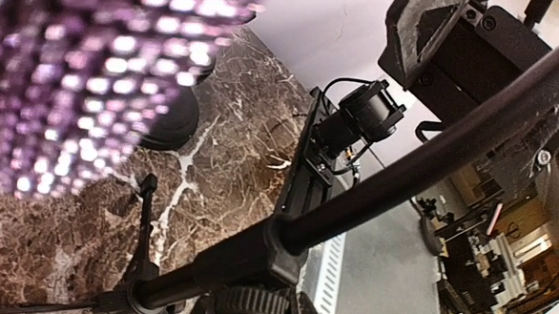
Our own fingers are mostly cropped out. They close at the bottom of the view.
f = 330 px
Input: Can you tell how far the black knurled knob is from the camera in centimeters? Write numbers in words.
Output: Eight centimetres.
